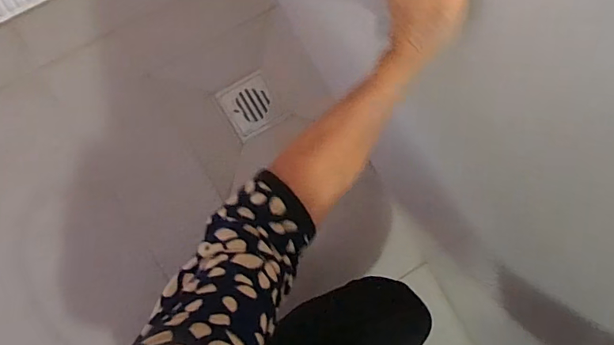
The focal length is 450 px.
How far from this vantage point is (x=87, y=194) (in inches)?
29.52

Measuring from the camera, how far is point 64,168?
746 mm

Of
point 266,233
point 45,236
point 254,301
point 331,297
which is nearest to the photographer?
point 254,301

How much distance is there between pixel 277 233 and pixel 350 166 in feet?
0.270

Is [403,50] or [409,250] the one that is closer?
[403,50]

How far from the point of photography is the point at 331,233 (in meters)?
0.806

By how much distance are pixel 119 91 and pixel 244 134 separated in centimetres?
21.7

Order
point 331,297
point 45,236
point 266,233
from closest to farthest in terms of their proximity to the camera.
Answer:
point 266,233, point 331,297, point 45,236

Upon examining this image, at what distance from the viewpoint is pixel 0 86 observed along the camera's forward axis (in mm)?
727

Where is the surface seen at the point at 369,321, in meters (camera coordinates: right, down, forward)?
(0.085, 0.202, 0.616)

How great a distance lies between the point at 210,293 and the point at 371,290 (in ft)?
1.245

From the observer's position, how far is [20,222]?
0.723 m

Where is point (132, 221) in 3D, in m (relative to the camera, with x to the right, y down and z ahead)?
(-0.291, 0.081, 0.757)

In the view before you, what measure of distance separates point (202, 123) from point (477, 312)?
1.854ft

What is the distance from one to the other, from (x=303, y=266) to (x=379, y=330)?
8.56 inches

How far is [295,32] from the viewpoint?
0.783 m

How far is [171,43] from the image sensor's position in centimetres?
75.8

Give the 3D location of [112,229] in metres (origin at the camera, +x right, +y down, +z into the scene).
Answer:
(-0.322, 0.094, 0.753)

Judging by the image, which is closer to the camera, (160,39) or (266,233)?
(266,233)

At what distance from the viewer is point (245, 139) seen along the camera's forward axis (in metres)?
0.777

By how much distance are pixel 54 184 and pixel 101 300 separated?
20.3cm

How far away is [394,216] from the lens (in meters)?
0.798

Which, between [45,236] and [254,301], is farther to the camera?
[45,236]
